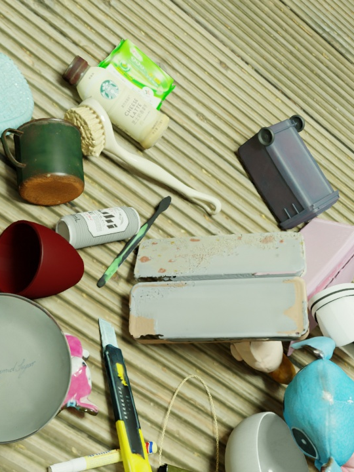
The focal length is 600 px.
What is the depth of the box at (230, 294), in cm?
74.7
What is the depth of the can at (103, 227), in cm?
76.9
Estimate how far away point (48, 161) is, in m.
0.694
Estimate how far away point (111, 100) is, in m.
0.835
